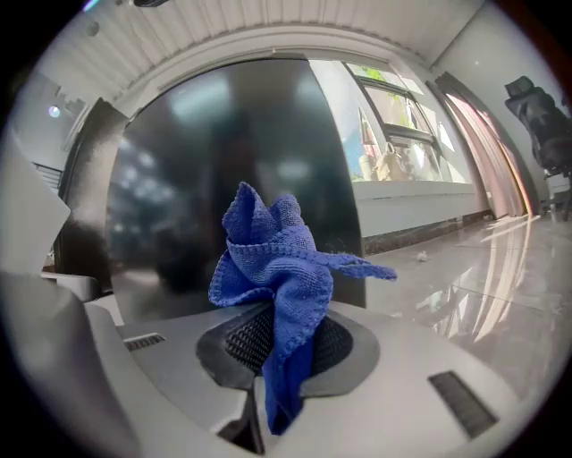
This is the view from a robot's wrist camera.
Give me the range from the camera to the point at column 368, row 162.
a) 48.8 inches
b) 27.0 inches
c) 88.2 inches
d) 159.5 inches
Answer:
b) 27.0 inches
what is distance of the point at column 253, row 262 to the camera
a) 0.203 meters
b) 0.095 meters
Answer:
b) 0.095 meters
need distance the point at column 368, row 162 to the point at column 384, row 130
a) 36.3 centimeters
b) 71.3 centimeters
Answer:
b) 71.3 centimeters
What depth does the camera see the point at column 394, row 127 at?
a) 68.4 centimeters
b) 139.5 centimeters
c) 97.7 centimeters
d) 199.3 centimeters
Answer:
c) 97.7 centimeters
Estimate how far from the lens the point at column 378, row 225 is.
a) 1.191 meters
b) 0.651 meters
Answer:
b) 0.651 meters
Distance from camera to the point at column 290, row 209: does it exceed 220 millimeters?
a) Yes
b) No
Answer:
b) No
